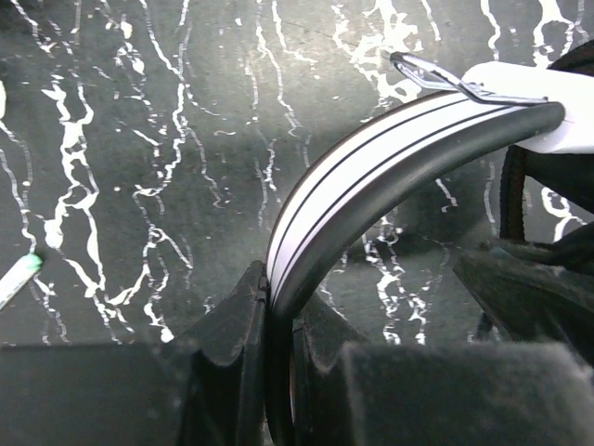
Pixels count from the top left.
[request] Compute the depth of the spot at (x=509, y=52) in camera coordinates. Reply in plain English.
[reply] Looks like 26.3 centimetres.
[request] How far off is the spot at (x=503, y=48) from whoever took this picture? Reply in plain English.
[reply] About 26.2 centimetres from the camera.
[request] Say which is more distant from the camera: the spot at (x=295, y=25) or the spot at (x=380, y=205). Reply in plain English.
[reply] The spot at (x=295, y=25), I'd say.
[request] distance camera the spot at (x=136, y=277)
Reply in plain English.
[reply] Looks like 28.9 centimetres.
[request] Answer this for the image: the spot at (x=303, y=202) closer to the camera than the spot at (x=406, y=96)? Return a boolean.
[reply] True
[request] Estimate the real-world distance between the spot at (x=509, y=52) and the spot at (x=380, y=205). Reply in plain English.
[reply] That's roughly 23.4 centimetres.
